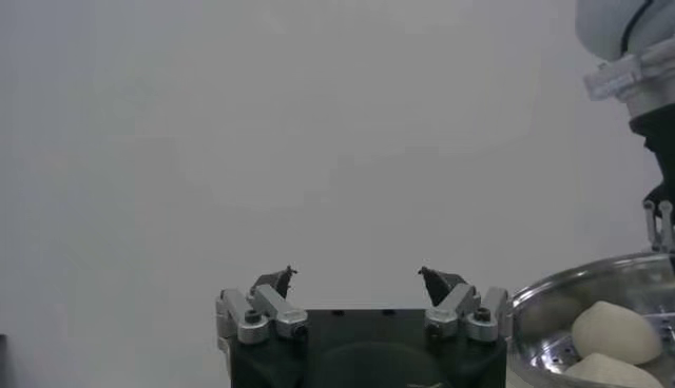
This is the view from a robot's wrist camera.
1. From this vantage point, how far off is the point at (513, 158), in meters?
about 0.606 m
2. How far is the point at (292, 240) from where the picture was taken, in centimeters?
about 62.6 cm
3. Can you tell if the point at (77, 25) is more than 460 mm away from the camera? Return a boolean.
true
